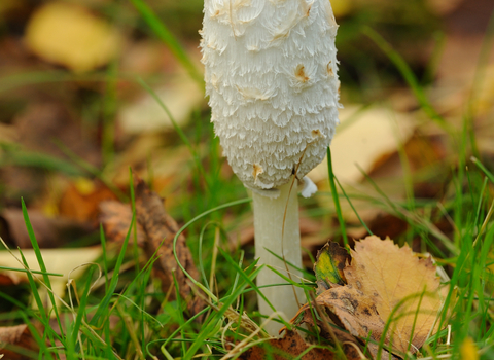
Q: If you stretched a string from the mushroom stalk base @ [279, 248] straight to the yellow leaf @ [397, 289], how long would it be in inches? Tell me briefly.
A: Around 1.6 inches.
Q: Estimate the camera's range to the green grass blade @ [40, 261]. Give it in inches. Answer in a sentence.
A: The camera is 7.8 inches from the green grass blade @ [40, 261].
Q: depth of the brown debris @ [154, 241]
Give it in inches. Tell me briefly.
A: Roughly 9.8 inches.
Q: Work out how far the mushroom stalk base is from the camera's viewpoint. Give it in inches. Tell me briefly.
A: Estimated at 8.9 inches.
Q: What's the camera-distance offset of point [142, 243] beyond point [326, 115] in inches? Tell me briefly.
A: About 1.8 inches further away.
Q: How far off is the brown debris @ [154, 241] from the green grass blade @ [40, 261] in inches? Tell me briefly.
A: About 2.2 inches.
